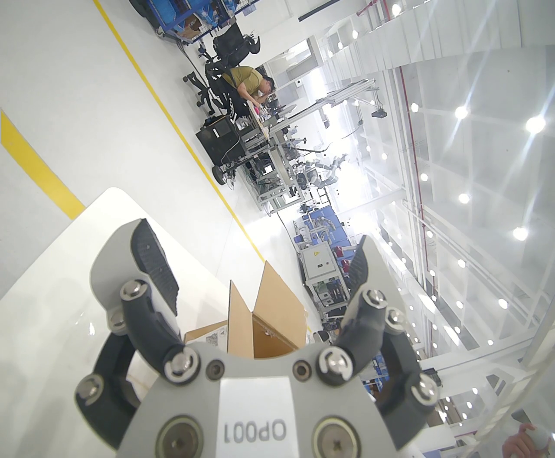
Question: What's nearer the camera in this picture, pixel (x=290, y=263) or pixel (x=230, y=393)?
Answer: Pixel (x=230, y=393)

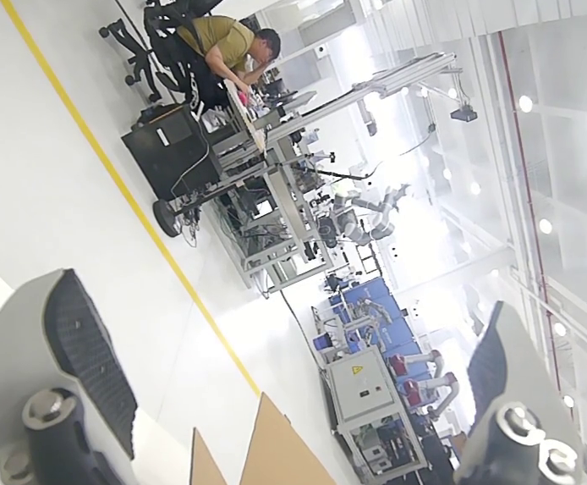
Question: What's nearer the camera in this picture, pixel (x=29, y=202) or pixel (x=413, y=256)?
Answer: Pixel (x=29, y=202)

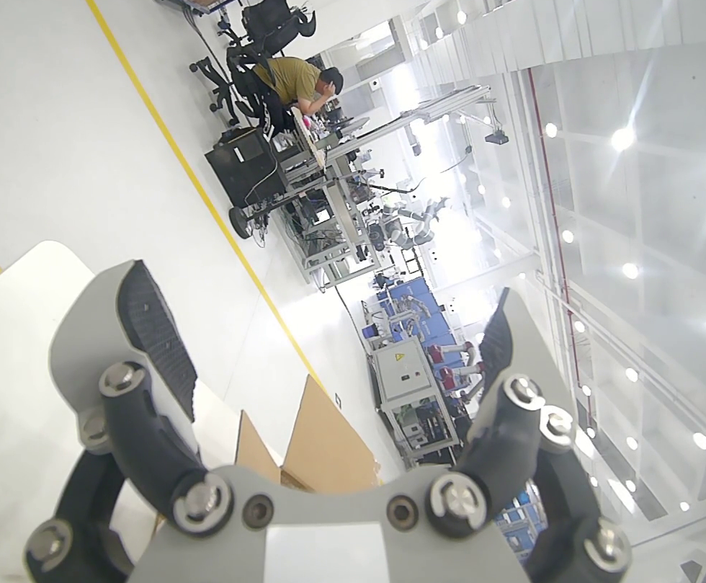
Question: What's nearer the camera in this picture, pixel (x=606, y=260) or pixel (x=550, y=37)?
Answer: Pixel (x=550, y=37)

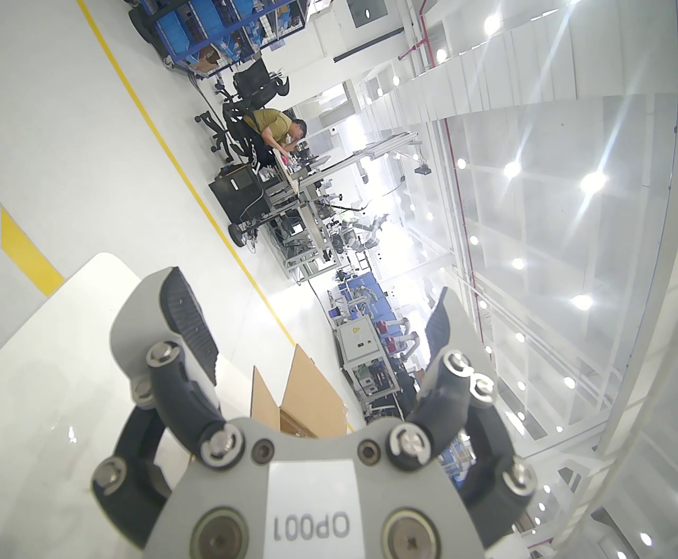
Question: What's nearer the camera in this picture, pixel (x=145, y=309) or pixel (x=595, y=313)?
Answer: Pixel (x=145, y=309)

